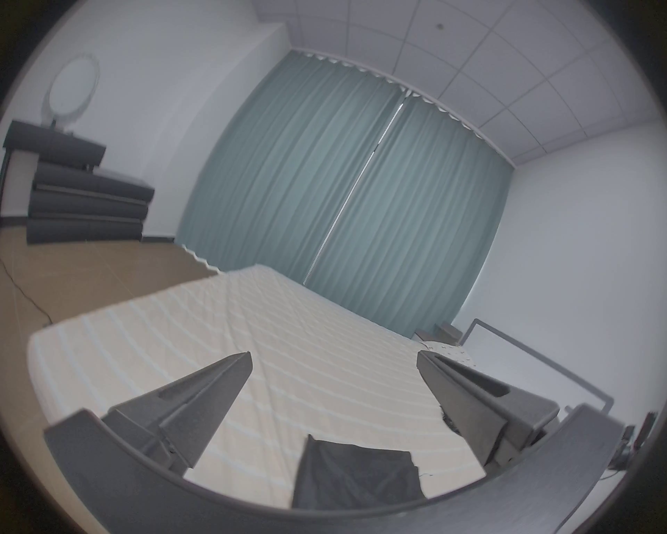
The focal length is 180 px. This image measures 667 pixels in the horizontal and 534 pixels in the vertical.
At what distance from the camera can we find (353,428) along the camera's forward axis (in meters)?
0.387

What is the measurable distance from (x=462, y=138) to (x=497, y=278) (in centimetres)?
165.4

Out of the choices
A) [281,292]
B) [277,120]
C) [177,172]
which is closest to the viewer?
[281,292]

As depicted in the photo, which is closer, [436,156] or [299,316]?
[299,316]

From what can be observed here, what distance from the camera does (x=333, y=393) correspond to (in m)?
0.501

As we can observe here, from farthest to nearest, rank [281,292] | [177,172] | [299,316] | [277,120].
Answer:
[277,120], [177,172], [281,292], [299,316]

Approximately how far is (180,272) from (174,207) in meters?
0.777

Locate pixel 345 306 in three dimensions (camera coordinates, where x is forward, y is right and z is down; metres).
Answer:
(1.786, 0.119, 0.397)

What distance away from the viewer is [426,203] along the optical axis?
5.423 feet

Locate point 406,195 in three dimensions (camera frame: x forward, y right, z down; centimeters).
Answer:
(164.8, 73.0, -71.1)

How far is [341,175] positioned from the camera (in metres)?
1.627

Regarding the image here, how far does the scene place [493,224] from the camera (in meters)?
1.662

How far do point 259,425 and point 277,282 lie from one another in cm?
98.3

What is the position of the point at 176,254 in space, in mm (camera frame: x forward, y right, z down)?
(1563, -1689, -137)

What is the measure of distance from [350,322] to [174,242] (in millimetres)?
2188

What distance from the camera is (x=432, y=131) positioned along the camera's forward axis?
5.089ft

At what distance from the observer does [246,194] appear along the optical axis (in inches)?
64.77

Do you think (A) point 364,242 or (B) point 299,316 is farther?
(A) point 364,242

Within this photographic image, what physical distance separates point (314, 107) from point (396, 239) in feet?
5.426

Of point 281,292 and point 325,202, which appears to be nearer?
point 281,292

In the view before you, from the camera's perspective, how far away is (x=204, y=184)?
162.1cm

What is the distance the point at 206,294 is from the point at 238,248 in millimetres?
1238

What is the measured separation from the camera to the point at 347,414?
0.432 meters
